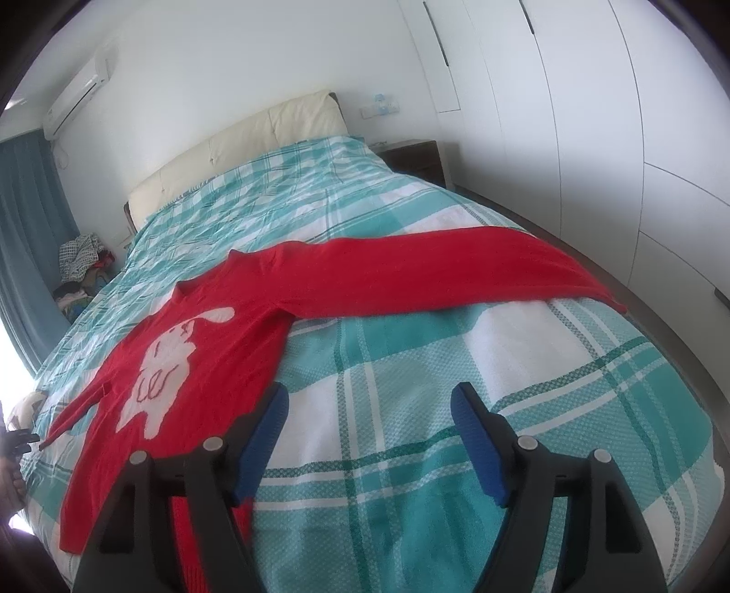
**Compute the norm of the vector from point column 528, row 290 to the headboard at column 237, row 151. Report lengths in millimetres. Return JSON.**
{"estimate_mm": 1770}

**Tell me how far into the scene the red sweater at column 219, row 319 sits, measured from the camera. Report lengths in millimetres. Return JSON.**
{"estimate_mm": 328}

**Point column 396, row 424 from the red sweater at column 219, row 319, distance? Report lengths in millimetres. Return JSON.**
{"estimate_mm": 273}

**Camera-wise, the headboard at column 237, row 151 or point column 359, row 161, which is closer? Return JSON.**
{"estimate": "point column 359, row 161"}

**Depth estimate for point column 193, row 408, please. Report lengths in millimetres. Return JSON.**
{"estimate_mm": 214}

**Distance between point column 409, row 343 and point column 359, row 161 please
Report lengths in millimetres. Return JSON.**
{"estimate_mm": 1099}

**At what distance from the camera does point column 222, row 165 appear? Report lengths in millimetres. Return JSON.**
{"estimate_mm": 1373}

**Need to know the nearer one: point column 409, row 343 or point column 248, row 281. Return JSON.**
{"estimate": "point column 409, row 343"}

